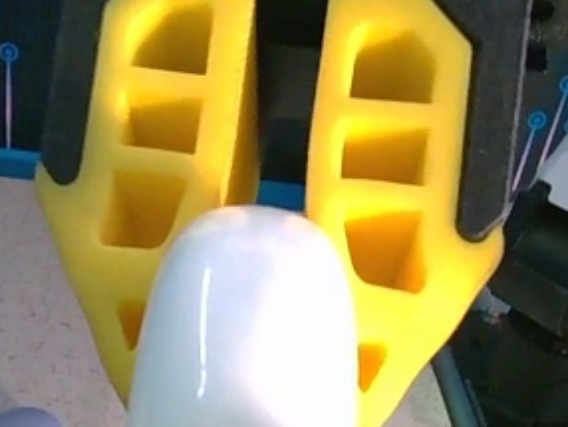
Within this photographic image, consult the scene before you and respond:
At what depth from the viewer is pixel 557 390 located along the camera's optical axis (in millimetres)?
464

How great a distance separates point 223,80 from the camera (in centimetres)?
10.1

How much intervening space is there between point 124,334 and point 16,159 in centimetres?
68.3

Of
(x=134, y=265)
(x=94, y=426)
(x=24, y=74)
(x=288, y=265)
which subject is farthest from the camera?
(x=24, y=74)

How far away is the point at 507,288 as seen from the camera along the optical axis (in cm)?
44.5

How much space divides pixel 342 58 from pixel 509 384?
42.0cm

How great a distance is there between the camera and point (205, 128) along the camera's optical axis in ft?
0.329

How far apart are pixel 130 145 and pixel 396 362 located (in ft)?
0.144

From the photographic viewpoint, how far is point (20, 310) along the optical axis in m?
0.511

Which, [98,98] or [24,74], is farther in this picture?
[24,74]

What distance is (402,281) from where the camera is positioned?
0.103 meters

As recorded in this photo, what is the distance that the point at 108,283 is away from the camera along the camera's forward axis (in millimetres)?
97

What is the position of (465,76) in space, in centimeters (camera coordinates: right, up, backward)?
(2.2, 1.7, -9.8)

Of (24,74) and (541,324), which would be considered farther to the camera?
(24,74)

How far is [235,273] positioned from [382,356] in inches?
1.50

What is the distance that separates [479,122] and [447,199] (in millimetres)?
10

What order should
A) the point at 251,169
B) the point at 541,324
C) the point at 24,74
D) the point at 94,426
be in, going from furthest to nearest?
1. the point at 24,74
2. the point at 541,324
3. the point at 94,426
4. the point at 251,169

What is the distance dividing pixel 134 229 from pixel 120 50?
0.081 feet

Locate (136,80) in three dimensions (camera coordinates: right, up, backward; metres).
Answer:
(-0.020, 0.018, -0.102)

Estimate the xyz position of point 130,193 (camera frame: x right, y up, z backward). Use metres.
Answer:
(-0.021, 0.003, -0.103)

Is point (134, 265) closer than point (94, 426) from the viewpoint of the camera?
Yes

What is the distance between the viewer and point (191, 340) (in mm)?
62

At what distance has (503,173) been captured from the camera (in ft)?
0.318
